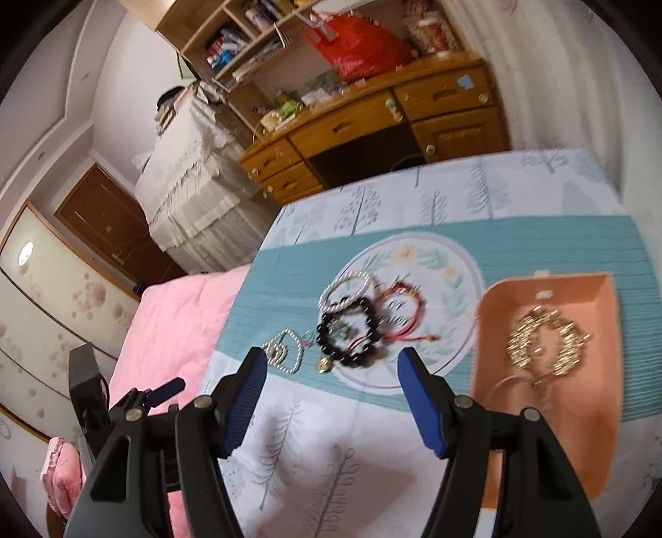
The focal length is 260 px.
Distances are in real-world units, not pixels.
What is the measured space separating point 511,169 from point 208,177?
1.352 metres

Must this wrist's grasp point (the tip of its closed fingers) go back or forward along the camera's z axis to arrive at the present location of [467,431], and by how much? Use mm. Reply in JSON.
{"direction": "back", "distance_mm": 70}

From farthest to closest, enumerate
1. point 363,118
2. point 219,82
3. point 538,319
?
point 219,82 > point 363,118 > point 538,319

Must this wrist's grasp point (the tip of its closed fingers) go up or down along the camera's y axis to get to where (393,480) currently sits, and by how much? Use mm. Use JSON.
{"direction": "down", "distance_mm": 137}

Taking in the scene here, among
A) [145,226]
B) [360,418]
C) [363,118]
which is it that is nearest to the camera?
[360,418]

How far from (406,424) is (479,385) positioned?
7.9 centimetres

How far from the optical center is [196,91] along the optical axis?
0.917m

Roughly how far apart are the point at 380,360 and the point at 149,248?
3.477m

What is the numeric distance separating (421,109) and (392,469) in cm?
94.6

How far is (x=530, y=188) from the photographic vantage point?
0.241 m

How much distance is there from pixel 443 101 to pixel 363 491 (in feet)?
3.211

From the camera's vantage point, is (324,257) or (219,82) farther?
(219,82)

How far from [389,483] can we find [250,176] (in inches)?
53.35

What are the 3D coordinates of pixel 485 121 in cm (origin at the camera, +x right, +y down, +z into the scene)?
(52.1, -55.9, 61.3)

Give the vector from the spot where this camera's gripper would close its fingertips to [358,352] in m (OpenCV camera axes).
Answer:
(0.025, 0.033, 0.126)

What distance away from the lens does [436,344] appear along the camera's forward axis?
0.740 ft

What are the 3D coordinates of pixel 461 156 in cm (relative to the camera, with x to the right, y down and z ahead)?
(48.3, -48.1, 77.1)

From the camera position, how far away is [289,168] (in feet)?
3.552

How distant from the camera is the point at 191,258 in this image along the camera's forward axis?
1957mm

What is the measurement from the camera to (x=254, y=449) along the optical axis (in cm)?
26.6

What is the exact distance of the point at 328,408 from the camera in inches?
9.85

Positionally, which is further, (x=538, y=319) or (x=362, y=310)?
(x=362, y=310)

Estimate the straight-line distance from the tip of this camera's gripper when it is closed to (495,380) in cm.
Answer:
14.3

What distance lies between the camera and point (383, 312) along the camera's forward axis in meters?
0.280

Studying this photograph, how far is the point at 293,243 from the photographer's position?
0.465 meters

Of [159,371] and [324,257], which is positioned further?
[159,371]

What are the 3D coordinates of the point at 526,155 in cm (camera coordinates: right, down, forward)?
(29.9, -19.9, 26.5)
